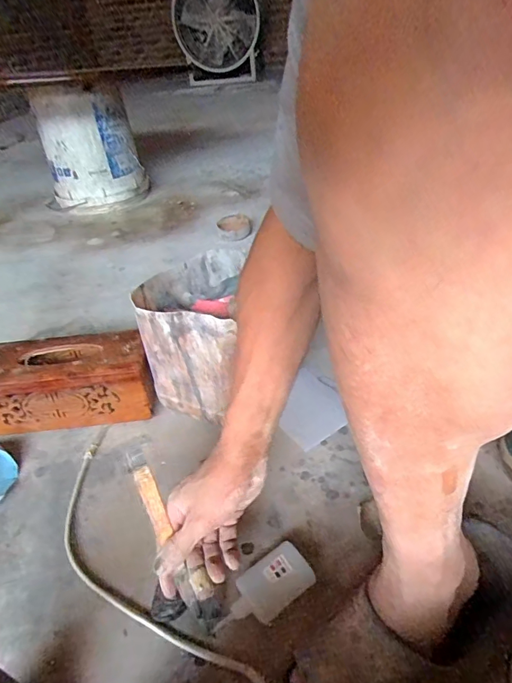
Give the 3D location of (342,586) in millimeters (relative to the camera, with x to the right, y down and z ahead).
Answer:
(89, 251, 432)

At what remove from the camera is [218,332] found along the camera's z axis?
507mm

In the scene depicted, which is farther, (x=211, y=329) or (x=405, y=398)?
(x=211, y=329)

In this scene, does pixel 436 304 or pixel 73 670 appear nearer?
pixel 436 304

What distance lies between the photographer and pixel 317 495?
0.53m

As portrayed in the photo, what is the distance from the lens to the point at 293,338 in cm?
39.7

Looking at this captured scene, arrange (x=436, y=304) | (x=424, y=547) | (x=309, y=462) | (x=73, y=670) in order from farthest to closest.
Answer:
(x=309, y=462)
(x=73, y=670)
(x=424, y=547)
(x=436, y=304)

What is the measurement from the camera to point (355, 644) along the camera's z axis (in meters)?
0.33

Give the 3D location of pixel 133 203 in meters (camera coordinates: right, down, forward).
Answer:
(-0.397, -0.447, 1.368)

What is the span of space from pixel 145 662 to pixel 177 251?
90.6 centimetres

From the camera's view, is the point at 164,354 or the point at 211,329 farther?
the point at 164,354

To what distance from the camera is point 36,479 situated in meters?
0.57

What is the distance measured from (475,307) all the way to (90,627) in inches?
18.53

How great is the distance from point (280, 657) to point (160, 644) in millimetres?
116

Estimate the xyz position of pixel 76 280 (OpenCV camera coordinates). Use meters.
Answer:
(-0.437, -0.147, 1.026)

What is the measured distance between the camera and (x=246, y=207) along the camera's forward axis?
1.28 meters

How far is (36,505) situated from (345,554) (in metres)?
0.39

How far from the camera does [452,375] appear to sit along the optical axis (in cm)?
17.5

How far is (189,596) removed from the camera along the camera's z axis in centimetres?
40.9

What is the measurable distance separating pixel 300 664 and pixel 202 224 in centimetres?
109.1

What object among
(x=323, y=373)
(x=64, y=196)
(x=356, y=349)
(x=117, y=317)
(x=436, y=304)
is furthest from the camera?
(x=64, y=196)

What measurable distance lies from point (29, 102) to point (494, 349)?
1462 millimetres

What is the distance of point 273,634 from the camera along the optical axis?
1.317ft
